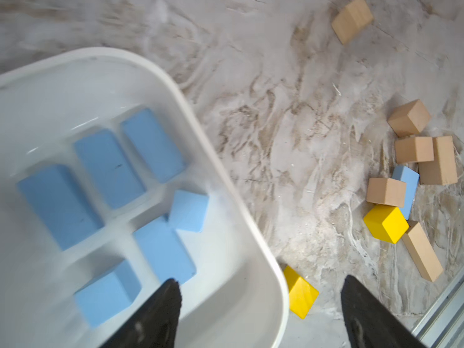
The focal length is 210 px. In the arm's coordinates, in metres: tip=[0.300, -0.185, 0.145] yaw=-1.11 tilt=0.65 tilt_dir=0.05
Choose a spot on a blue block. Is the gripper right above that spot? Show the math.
Blue block: at (55, 196)
Going straight down, the gripper lands at: (225, 233)
Gap right in the image ~ -0.137 m
Gap up in the image ~ 0.035 m
Image right, in the arm's axes = (cos(yaw), sin(yaw)) = (cos(-1.11), sin(-1.11)) = (0.445, -0.896)
Image up, in the arm's axes = (-sin(yaw), cos(yaw)) = (0.896, 0.445)
Move = gap right * image right + gap up * image up = -0.137 * (0.445, -0.896) + 0.035 * (0.896, 0.445) = (-0.030, 0.138) m
New position = tip + move = (0.300, -0.185) + (-0.030, 0.138) = (0.270, -0.047) m
Length of the move = sqrt((-0.030)**2 + 0.138**2) = 0.141 m
Lined up (within 0.02 m)? 0.141 >= 0.02, so no
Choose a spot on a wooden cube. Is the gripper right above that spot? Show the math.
Wooden cube: at (355, 16)
Going straight down, the gripper lands at: (225, 233)
Gap right in the image ~ 0.142 m
Gap up in the image ~ 0.230 m
Image right, in the arm's axes = (cos(yaw), sin(yaw)) = (cos(-1.11), sin(-1.11)) = (0.445, -0.896)
Image up, in the arm's axes = (-sin(yaw), cos(yaw)) = (0.896, 0.445)
Move = gap right * image right + gap up * image up = 0.142 * (0.445, -0.896) + 0.230 * (0.896, 0.445) = (0.269, -0.025) m
New position = tip + move = (0.300, -0.185) + (0.269, -0.025) = (0.569, -0.210) m
Length of the move = sqrt(0.269**2 + (-0.025)**2) = 0.270 m
Lined up (within 0.02 m)? 0.270 >= 0.02, so no
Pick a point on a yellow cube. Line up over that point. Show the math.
Yellow cube: at (384, 221)
Going straight down, the gripper lands at: (225, 233)
Gap right in the image ~ 0.178 m
Gap up in the image ~ 0.008 m
Image right, in the arm's axes = (cos(yaw), sin(yaw)) = (cos(-1.11), sin(-1.11)) = (0.445, -0.896)
Image up, in the arm's axes = (-sin(yaw), cos(yaw)) = (0.896, 0.445)
Move = gap right * image right + gap up * image up = 0.178 * (0.445, -0.896) + 0.008 * (0.896, 0.445) = (0.086, -0.156) m
New position = tip + move = (0.300, -0.185) + (0.086, -0.156) = (0.386, -0.341) m
Length of the move = sqrt(0.086**2 + (-0.156)**2) = 0.178 m
Lined up to begin with (within 0.02 m)? 0.178 >= 0.02, so no
